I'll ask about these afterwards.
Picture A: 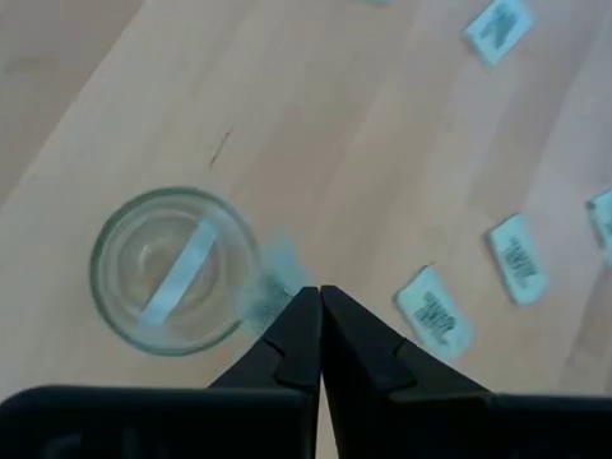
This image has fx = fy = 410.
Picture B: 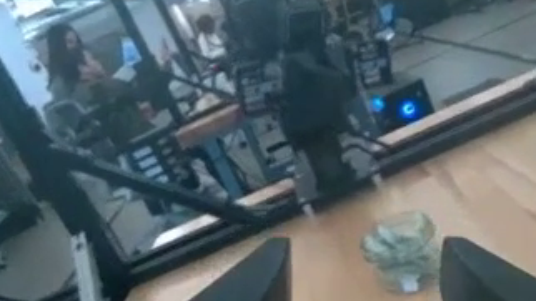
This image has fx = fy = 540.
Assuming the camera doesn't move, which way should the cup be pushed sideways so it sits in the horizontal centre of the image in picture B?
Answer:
left
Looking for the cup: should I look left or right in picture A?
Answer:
left
